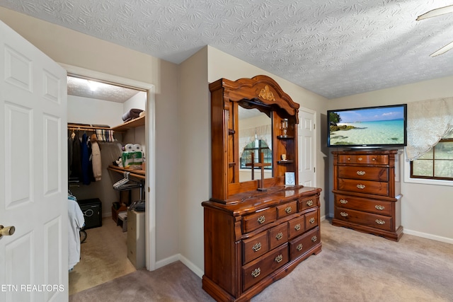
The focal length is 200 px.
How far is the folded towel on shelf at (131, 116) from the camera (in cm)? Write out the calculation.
Endpoints: (121, 118), (143, 110)
Actual span ≈ 39.0 cm
Span in the image = sqrt((143 - 121)^2 + (118 - 110)^2) = 23 px
Depth = focal length * actual span / span in the image = 200 * 39.0 / 23 = 339.1 cm
